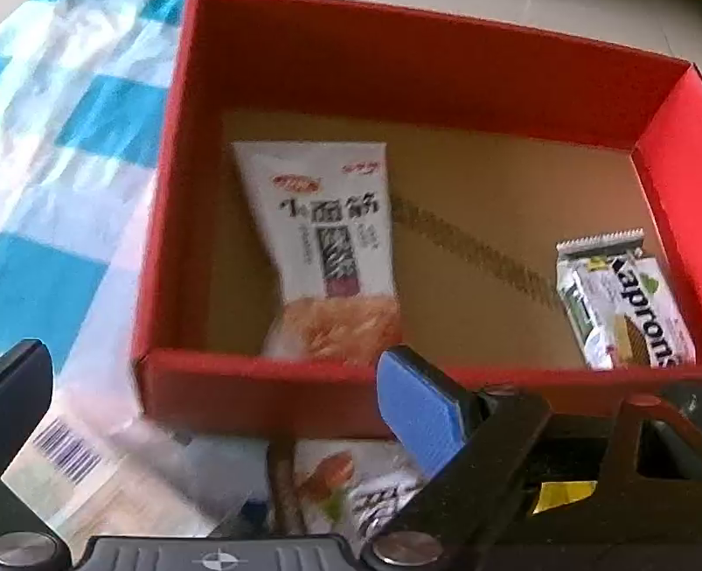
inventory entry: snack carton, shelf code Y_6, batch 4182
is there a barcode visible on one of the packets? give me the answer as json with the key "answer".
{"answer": "yes"}

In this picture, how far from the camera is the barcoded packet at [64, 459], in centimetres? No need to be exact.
19 centimeters or so.

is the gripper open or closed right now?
it's open.

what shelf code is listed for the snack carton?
the shelf code is Y_6.

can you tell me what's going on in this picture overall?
a gripper is held near an open red box with a brown bottom, and two snack packets are lying inside it. more packets sit outside the box, partly hidden by the gripper. a blue and white checked cloth shows on the left.

